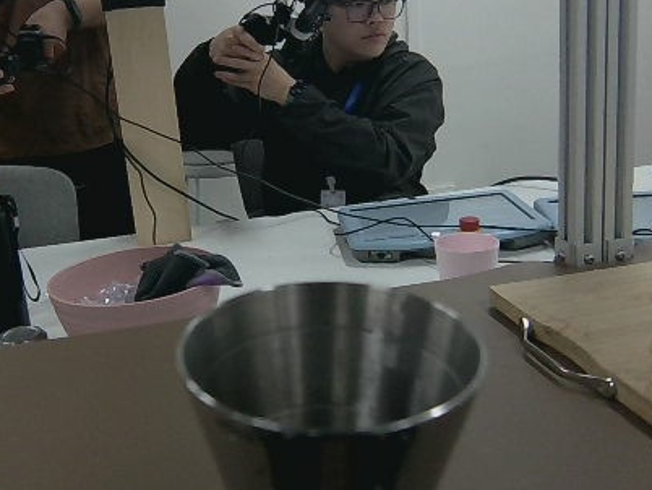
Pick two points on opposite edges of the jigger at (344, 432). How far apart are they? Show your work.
Actual span ≈ 4.4 cm
Edges: (203, 432), (458, 432)
Span in the image = 458 − 203 = 255 px
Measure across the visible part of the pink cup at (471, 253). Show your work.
Actual span ≈ 6.8 cm
Edges: (437, 257), (496, 251)
Span in the image = √((496 − 437)² + (257 − 251)²) = 59 px
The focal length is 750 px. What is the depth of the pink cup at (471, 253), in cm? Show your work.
Depth = focal length × actual span ÷ span in the image = 750 × 6.8 ÷ 59 = 86.4 cm
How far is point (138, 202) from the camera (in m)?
1.262
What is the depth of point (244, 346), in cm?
15.4
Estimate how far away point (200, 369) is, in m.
0.145
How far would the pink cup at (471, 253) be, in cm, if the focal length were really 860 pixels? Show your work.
Depth = focal length × actual span ÷ span in the image = 860 × 6.8 ÷ 59 = 99.1 cm
